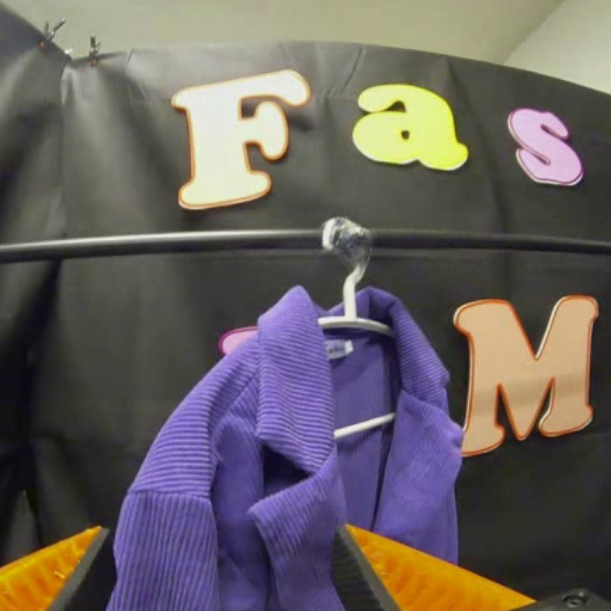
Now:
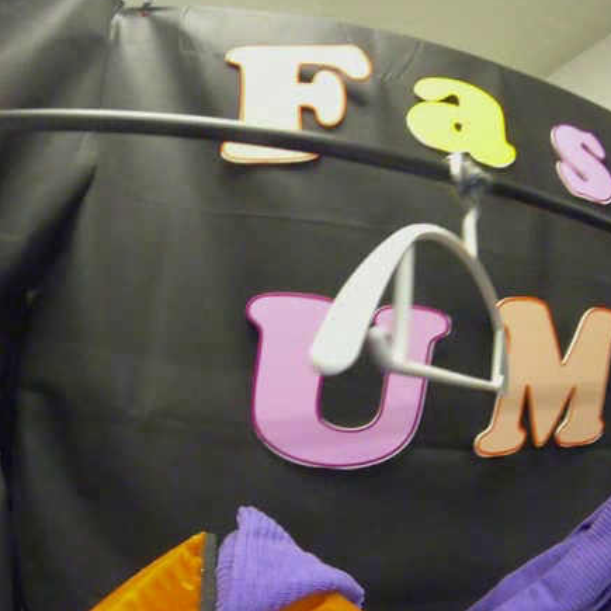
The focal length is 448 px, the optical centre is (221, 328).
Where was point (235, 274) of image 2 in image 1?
[206, 316]
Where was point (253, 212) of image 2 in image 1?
[213, 256]
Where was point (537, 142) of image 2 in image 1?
[492, 133]
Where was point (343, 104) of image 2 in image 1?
[286, 135]
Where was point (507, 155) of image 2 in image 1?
[459, 155]
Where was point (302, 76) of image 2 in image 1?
[245, 111]
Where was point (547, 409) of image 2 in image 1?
[524, 405]
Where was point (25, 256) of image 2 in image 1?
[17, 328]
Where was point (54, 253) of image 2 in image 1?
[42, 318]
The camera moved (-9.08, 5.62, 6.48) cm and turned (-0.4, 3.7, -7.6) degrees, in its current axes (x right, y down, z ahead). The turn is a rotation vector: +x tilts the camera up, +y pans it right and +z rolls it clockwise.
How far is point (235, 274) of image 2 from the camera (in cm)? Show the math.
Match in image 1: (206, 316)
Lens distortion: too large to triangulate
Estimated depth ≈ 65.0 cm
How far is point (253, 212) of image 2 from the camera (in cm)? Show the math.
Match in image 1: (213, 256)
Lens distortion: too large to triangulate
Estimated depth ≈ 65.4 cm
